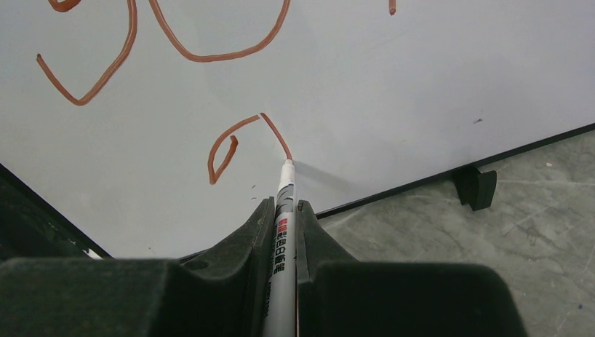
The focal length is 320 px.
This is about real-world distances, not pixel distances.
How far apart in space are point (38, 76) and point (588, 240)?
14.16 inches

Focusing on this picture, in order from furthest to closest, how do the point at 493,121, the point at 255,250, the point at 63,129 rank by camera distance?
1. the point at 493,121
2. the point at 63,129
3. the point at 255,250

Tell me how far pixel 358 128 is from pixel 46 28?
15.3cm

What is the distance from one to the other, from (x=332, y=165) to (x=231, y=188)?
0.06 metres

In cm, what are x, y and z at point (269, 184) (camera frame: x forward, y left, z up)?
(19.6, 1.7, -1.0)

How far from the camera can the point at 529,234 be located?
0.23m

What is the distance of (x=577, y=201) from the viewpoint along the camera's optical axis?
9.19 inches

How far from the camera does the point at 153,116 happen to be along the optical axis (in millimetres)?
158

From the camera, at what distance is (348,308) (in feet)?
0.10

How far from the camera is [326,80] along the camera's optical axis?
0.16 m

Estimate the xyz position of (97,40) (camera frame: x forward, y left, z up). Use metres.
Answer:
(0.139, 0.089, 0.057)

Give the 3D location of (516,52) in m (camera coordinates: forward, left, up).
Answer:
(0.162, -0.114, 0.060)

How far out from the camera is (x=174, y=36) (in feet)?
0.46

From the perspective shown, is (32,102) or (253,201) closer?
(32,102)

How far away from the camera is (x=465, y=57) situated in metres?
0.16

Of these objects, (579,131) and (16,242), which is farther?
(16,242)

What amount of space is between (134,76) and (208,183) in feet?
0.23

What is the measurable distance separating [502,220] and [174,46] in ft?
0.82

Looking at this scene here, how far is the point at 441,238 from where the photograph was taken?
23.9 centimetres

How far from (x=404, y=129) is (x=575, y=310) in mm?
197

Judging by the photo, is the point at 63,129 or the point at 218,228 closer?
the point at 63,129

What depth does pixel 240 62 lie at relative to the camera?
149 mm

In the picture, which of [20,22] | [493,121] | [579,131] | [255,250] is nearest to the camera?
[255,250]
